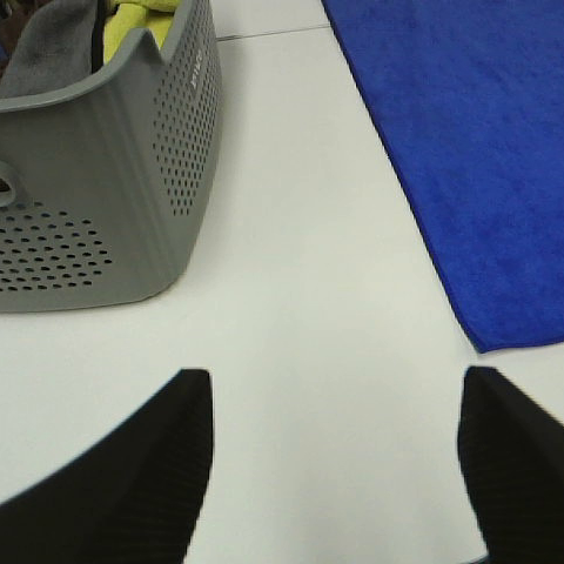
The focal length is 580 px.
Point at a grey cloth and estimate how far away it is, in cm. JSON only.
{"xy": [51, 59], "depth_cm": 47.7}
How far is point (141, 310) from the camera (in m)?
0.444
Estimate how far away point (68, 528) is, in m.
0.065
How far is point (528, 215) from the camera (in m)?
0.490
